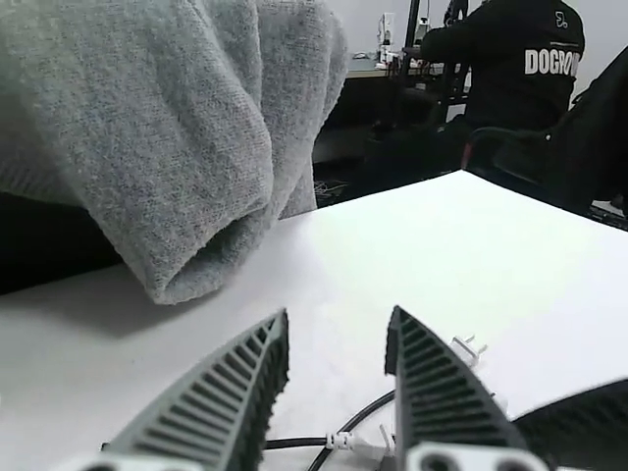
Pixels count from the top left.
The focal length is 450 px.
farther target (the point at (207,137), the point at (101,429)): point at (207,137)
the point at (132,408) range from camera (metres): 0.267
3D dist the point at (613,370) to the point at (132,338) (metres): 0.336
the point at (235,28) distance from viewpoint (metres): 0.292
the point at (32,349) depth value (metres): 0.299
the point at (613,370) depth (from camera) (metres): 0.309
